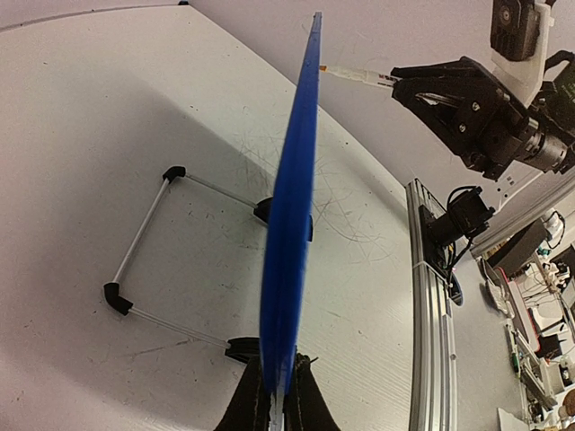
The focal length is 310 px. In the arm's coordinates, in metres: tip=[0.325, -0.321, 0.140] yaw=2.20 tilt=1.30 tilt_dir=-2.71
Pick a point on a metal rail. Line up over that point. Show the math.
Metal rail: pixel (431, 305)
Where the gripper would land: (167, 401)
Gap right in the picture ≈ 0.383 m
Gap up in the picture ≈ 0.175 m
Picture right, in the arm's axes = (cos(yaw), sin(yaw)) = (cos(2.20), sin(2.20)) = (-0.589, 0.808)
Picture up, in the arm's axes = (-sin(yaw), cos(yaw)) = (-0.808, -0.589)
Move = gap right × picture right + gap up × picture up = 0.383 × (-0.589, 0.808) + 0.175 × (-0.808, -0.589) = (-0.367, 0.206) m
New position = tip + move = (0.325, -0.321) + (-0.367, 0.206) = (-0.042, -0.115) m
Distance to move = √((-0.367)² + 0.206²) = 0.421 m
Already lined up (within 0.02 m)? 0.421 ≥ 0.02, so no
